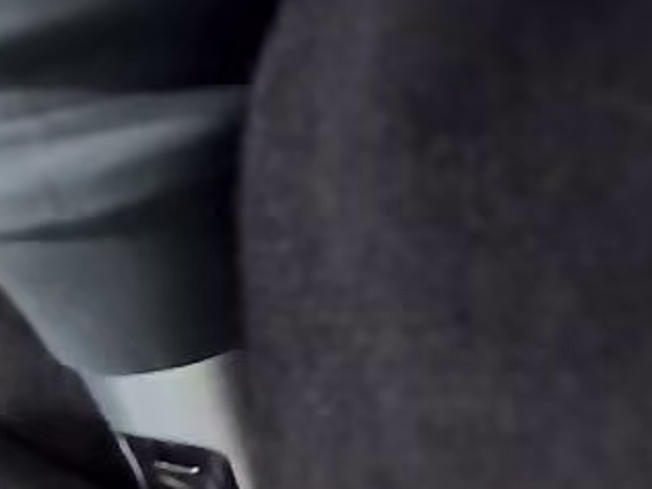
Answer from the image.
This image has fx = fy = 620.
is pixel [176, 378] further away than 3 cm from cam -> Yes
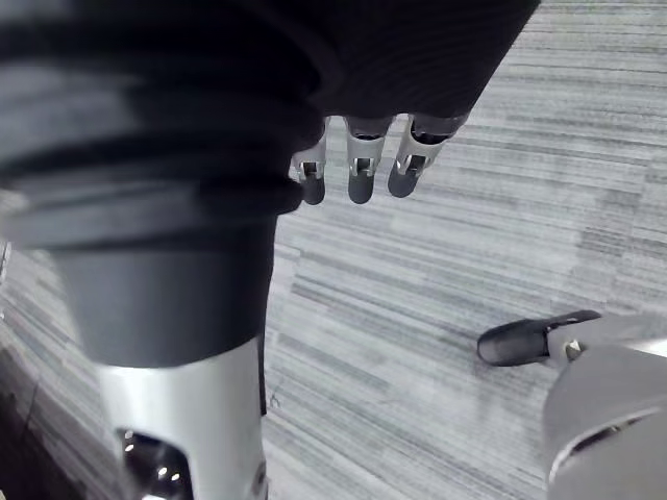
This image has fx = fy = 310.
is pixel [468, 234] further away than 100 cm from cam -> No
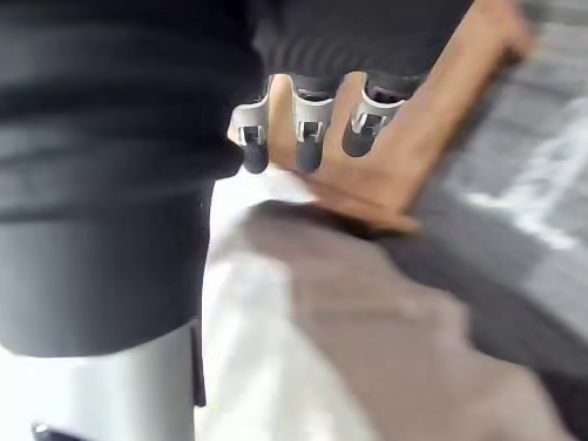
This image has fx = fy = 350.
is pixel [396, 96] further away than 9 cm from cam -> Yes
